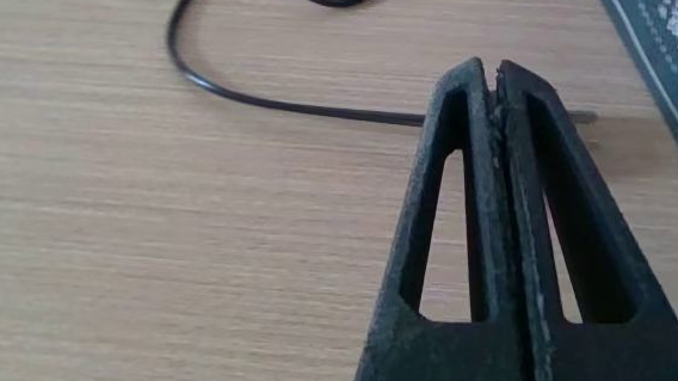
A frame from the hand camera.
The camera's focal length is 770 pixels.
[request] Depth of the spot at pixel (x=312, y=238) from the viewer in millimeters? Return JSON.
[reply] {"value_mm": 280}
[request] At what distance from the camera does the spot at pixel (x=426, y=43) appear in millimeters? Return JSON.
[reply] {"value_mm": 339}
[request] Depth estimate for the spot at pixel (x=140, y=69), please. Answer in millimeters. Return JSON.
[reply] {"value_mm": 340}
